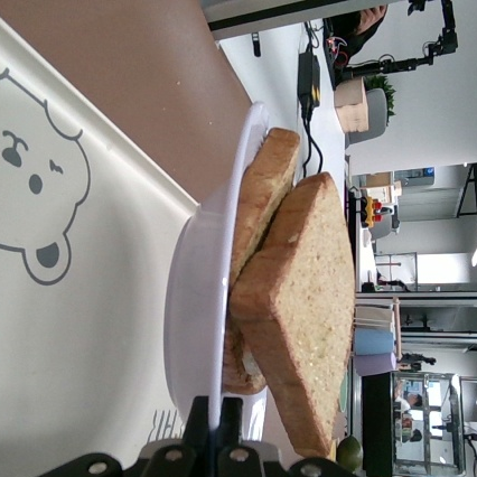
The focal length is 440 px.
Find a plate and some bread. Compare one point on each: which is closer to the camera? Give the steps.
Plate: pixel (197, 293), depth ≈ 16.5 cm
Bread: pixel (293, 291), depth ≈ 18.8 cm
Comparison: 16.5 < 18.8
Closer to the camera: plate
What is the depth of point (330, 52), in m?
1.312
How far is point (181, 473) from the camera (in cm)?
11.0
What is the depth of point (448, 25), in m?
1.329
